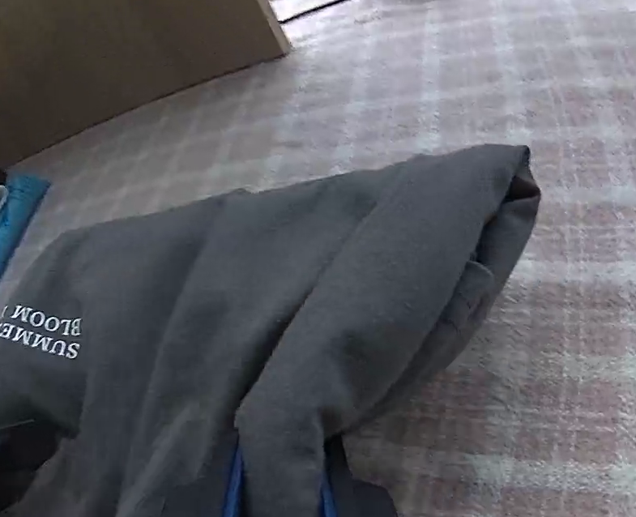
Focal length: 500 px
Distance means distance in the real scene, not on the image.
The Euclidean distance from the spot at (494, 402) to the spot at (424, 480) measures 4 cm.
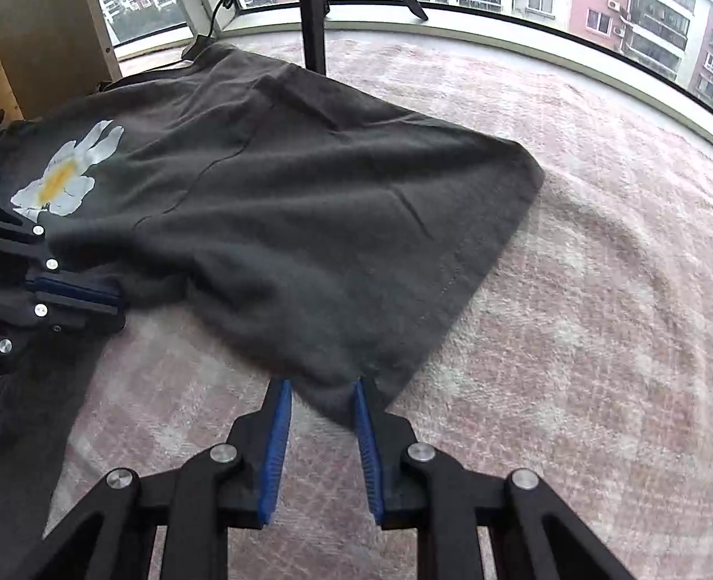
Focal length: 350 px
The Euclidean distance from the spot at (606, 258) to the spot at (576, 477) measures 11 cm.
